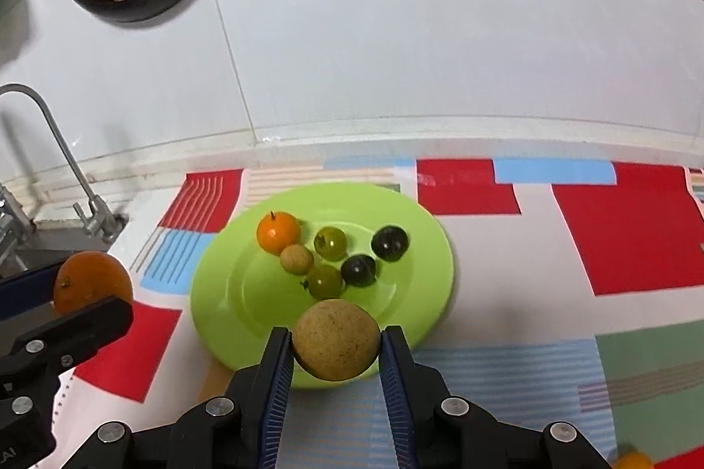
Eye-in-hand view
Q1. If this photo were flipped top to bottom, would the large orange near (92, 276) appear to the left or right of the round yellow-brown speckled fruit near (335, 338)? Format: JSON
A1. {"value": "left"}

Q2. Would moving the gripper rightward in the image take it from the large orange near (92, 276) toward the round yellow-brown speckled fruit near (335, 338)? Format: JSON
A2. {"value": "yes"}

